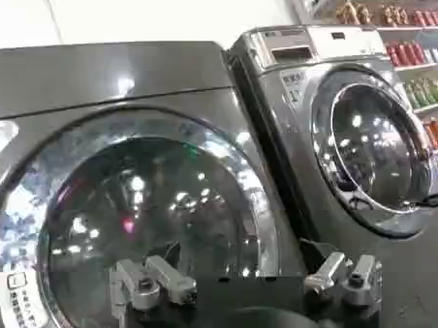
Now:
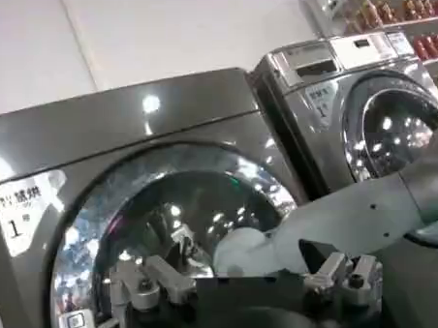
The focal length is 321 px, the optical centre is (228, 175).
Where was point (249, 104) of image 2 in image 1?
[223, 80]
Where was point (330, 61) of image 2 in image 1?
[307, 48]
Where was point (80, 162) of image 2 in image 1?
[37, 115]
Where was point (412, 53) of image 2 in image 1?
[384, 53]
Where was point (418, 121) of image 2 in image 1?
[385, 121]
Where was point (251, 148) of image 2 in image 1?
[221, 124]
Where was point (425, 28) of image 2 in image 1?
[399, 37]
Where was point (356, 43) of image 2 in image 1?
[332, 34]
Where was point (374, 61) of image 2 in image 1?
[348, 55]
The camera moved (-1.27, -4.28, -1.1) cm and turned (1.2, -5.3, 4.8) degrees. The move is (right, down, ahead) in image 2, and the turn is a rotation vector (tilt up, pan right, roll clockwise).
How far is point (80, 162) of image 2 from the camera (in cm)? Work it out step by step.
Same point in image 1: (37, 115)
Lens distortion: small
Corrected for the turn = (37, 115) rotated by (-1.2, 5.3, -4.8) degrees = (72, 139)
Parallax in y = 139 - 162 = -23 px
Pixels from centre = 139 - 175 = -36 px
Depth = (focal length · move down - pixels from centre · move ahead) / parallax = (321 · (-4.28) - (-36) · (-1.1)) / (-23) = (-1373.88 - 39.6) / (-23) = -1413.48 / (-23) = 61.5 cm
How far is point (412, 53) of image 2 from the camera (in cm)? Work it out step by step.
Same point in image 1: (384, 53)
Lens distortion: small
Corrected for the turn = (384, 53) rotated by (-1.2, 5.3, -4.8) degrees = (410, 40)
Parallax in y = 40 - 53 = -13 px
Pixels from centre = 40 - 175 = -135 px
Depth = (focal length · move down - pixels from centre · move ahead) / parallax = (321 · (-4.28) - (-135) · (-1.1)) / (-13) = (-1373.88 - 148.5) / (-13) = -1522.38 / (-13) = 117.1 cm
